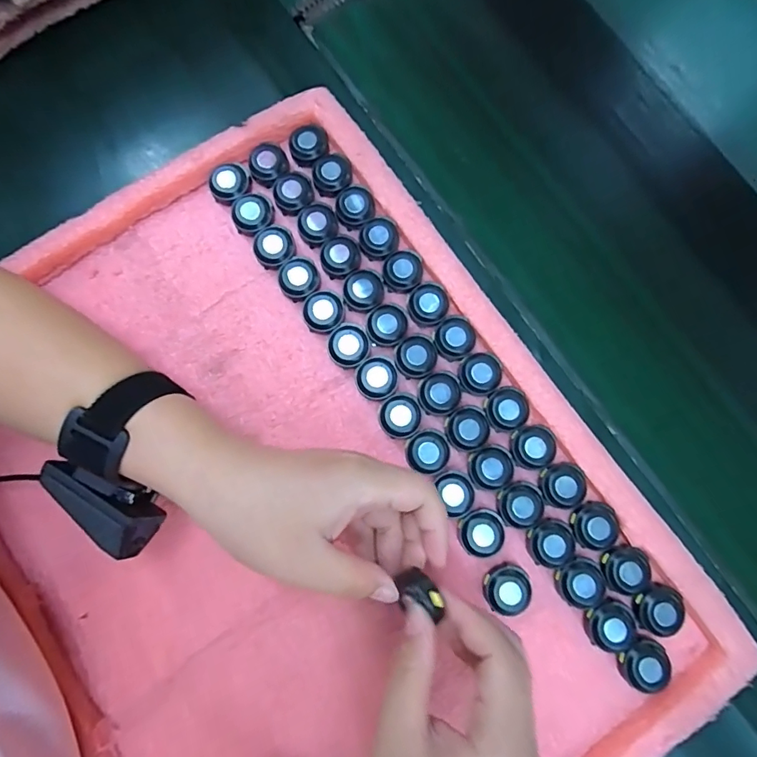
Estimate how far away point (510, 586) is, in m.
0.288
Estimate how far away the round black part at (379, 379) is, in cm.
31.7
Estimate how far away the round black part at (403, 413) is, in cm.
31.1
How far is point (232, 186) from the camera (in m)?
0.331
